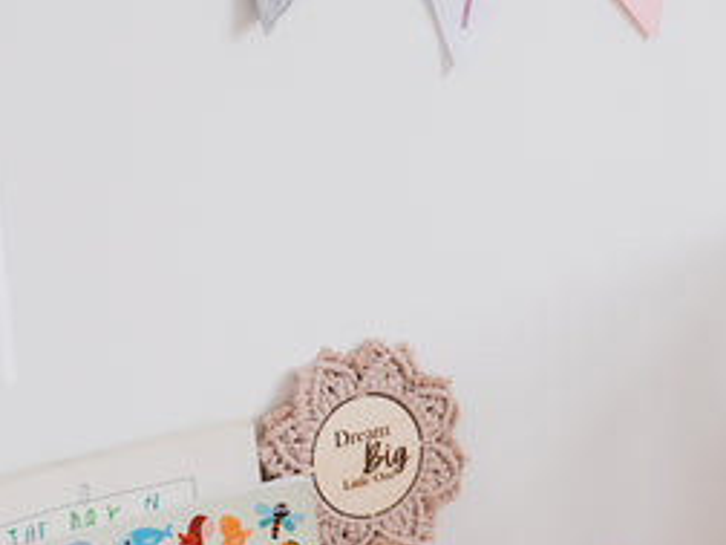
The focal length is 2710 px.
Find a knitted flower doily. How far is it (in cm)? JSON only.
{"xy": [367, 448], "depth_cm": 228.0}
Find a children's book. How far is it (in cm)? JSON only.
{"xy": [33, 523], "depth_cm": 214.0}
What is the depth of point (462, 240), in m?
2.322
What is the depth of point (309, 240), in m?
2.250
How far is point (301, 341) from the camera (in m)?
2.259
